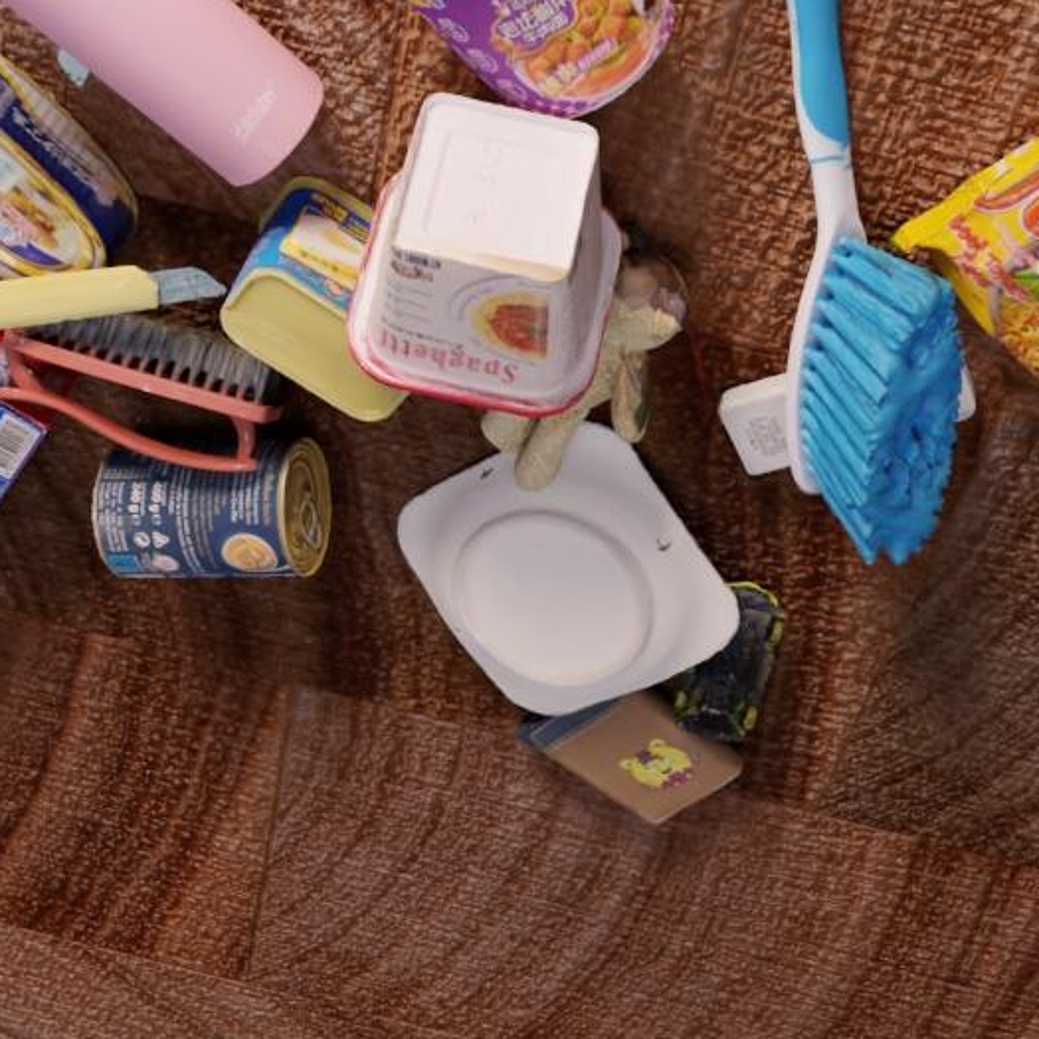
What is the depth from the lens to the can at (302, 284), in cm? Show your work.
Edge pixels: (230, 287), (407, 394)
Physical span across the view ~ 10.2 cm
Apparent span = sqrt((407 - 230)**2 + (394 - 287)**2) = 207 px
Focal length ~ 1820 px
Depth = focal length * physical span / apparent span = 1820 * 10.2 / 207 = 89.7 cm
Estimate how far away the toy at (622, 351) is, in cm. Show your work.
Edge pixels: (680, 273), (517, 485)
Physical span across the view ~ 13.4 cm
Apparent span = sqrt((680 - 517)**2 + (485 - 273)**2) = 267 px
Depth = focal length * physical span / apparent span = 1820 * 13.4 / 267 = 91.3 cm
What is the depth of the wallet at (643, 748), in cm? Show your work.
Edge pixels: (517, 733), (743, 763)
Physical span across the view ~ 13.7 cm
Apparent span = sqrt((743 - 517)**2 + (763 - 733)**2) = 228 px
Depth = focal length * physical span / apparent span = 1820 * 13.7 / 228 = 109.4 cm
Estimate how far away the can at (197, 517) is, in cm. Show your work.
Edge pixels: (92, 511), (331, 506)
Physical span across the view ~ 13.1 cm
Apparent span = sqrt((331 - 92)**2 + (511 - 506)**2) = 239 px
Depth = focal length * physical span / apparent span = 1820 * 13.1 / 239 = 99.8 cm
